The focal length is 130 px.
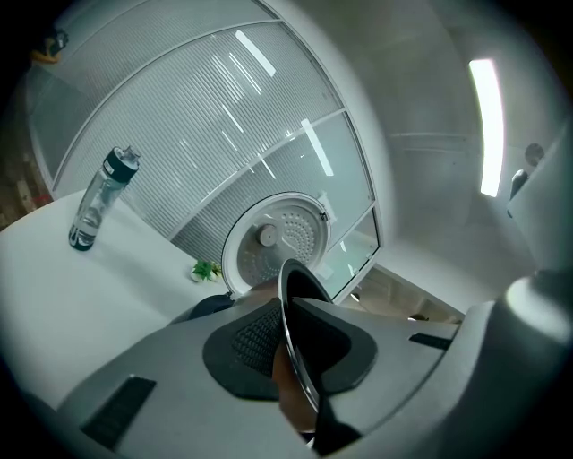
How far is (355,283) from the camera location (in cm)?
192.8

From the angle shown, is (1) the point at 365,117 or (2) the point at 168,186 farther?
(1) the point at 365,117

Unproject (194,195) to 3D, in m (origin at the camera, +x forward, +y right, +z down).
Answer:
(0.737, -0.557, -0.223)

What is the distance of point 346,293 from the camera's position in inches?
74.81

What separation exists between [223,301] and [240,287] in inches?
1.91

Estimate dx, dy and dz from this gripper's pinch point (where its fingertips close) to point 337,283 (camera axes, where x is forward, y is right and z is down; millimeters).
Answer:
(1824, 797, 747)

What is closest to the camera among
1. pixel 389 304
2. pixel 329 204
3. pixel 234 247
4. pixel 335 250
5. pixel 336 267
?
pixel 234 247

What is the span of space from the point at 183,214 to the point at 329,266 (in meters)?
1.73

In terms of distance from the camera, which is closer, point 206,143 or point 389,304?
point 206,143

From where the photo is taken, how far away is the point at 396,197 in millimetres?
1721

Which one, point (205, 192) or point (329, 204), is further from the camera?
point (329, 204)

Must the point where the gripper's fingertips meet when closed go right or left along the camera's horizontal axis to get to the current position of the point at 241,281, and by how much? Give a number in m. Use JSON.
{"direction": "left", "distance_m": 0.096}

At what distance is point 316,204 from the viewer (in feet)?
0.91

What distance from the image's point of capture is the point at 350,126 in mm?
1049

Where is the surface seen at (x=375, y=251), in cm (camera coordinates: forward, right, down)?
(198.5, 150.1, 32.6)

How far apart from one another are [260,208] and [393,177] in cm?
221.3

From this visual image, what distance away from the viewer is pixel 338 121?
0.99 metres

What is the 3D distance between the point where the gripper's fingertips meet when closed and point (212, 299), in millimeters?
164

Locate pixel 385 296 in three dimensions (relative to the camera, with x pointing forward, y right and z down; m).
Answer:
(3.599, 3.302, 2.119)

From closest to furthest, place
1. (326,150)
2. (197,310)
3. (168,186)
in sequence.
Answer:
(197,310) → (168,186) → (326,150)

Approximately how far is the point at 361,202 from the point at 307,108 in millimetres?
1097

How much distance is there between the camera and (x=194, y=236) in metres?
0.81

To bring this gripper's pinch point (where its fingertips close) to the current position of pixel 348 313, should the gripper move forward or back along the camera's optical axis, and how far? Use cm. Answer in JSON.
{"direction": "back", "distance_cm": 3.6}

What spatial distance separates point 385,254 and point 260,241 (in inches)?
99.46

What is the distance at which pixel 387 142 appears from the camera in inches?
52.25

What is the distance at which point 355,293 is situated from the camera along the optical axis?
471.0 cm

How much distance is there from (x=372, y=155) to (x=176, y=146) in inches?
71.41
